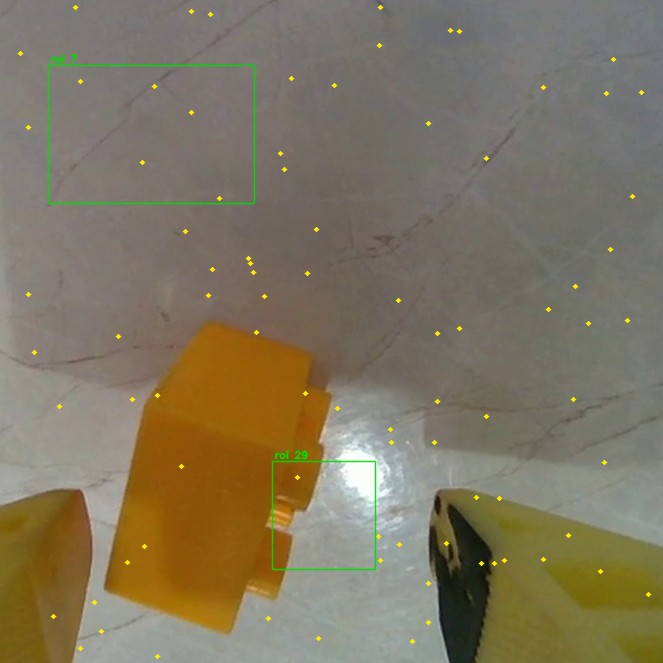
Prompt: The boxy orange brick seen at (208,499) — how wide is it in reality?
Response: 24 mm.

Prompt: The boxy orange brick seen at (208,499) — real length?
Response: 43 mm.

